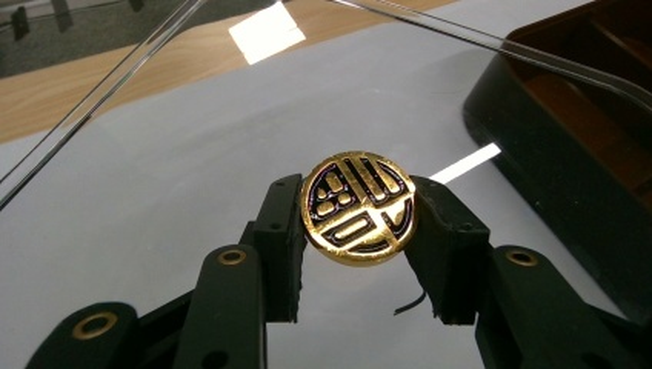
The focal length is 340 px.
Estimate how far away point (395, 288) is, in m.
0.210
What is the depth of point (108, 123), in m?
0.248
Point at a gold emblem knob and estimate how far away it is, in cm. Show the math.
Location: (357, 206)
Opposite edges: (302, 208), (415, 208)
Size in pixels = 415 - 302 = 113 px
Real size ~ 3.1 cm
Depth = focal length * real size / size in pixels = 340 * 3.1 / 113 = 9.3 cm
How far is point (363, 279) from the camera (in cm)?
21.1
